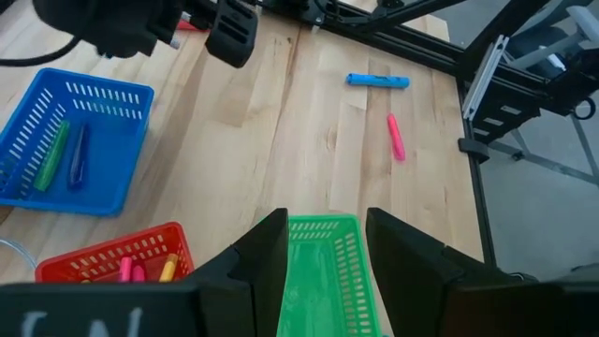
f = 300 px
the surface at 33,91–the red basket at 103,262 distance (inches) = 7.5
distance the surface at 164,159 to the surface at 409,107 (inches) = 16.2
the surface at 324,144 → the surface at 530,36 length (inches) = 63.8
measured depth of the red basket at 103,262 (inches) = 11.0
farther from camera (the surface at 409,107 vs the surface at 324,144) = surface at 409,107
